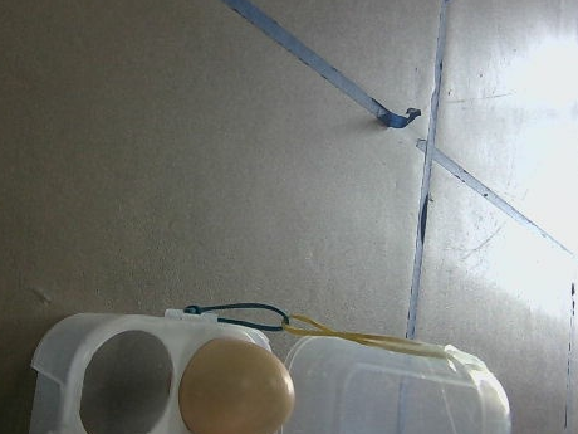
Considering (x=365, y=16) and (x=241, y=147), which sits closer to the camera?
(x=241, y=147)

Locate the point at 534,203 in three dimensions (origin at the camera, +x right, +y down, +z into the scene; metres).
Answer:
(0.266, -0.015, 0.658)

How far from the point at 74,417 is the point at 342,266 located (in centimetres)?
21.2

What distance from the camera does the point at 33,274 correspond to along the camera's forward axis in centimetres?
21.4

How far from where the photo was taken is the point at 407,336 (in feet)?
1.422

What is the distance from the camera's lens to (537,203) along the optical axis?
0.666m

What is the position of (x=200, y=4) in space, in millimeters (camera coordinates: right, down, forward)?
(-43, -103, 285)

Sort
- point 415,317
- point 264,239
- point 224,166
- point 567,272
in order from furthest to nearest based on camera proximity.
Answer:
point 567,272, point 415,317, point 264,239, point 224,166

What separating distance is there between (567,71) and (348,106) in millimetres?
511

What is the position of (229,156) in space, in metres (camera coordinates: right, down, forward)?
(-0.030, -0.031, 0.297)

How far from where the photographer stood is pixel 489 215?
1.836 feet

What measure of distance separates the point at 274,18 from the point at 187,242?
0.140 m

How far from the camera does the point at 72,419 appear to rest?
7.58 inches

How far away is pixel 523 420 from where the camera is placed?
613 millimetres

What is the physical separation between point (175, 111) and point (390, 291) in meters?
0.216

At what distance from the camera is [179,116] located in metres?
0.272

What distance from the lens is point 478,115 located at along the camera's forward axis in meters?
0.546

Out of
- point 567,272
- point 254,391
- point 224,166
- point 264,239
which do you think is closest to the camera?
point 254,391

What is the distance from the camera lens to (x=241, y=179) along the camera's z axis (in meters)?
0.304

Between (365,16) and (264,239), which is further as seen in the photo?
(365,16)

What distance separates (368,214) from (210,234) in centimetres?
14.6

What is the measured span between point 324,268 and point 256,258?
2.41 inches

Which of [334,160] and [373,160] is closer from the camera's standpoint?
[334,160]
